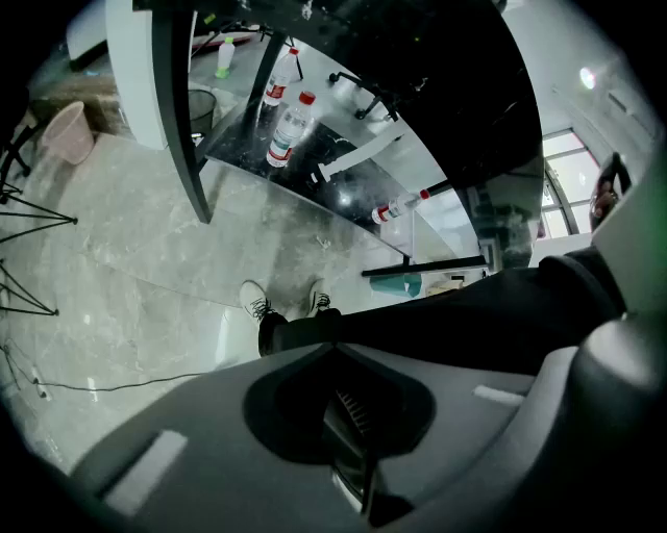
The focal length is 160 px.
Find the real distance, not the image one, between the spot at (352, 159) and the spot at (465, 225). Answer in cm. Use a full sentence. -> The 3D distance between the spot at (352, 159) and the spot at (465, 225) comes to 144.7 centimetres.
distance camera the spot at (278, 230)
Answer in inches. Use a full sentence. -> From the lens, the spot at (278, 230) is about 27.7 inches away.
